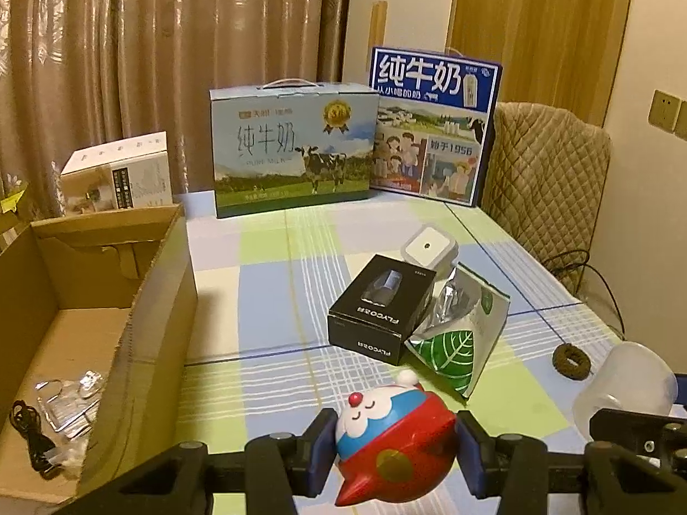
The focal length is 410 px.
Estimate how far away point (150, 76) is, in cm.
110.5
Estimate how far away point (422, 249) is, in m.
0.546
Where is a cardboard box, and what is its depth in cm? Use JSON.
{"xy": [284, 145], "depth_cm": 59.8}
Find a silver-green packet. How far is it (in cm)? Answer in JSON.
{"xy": [456, 338], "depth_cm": 40.7}
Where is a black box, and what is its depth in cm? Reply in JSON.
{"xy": [379, 310], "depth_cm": 41.8}
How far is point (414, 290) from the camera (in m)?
0.452
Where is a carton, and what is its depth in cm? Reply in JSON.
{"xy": [124, 173], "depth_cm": 49.0}
